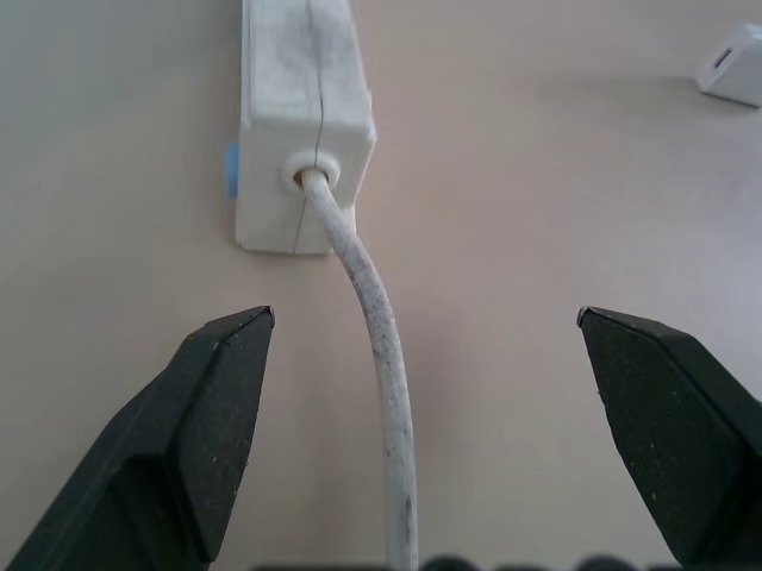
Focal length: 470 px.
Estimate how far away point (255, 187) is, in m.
0.136
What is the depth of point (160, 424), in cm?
6.1
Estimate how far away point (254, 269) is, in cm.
15.6
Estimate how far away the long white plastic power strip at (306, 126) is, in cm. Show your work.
Real span ≈ 3.4 cm
Opposite edges: (241, 124), (374, 129)
Span in pixels = √((374 − 241)² + (129 − 124)²) = 133 px
Depth = focal length × real span ÷ span in pixels = 470 × 3.4 ÷ 133 = 12.0 cm
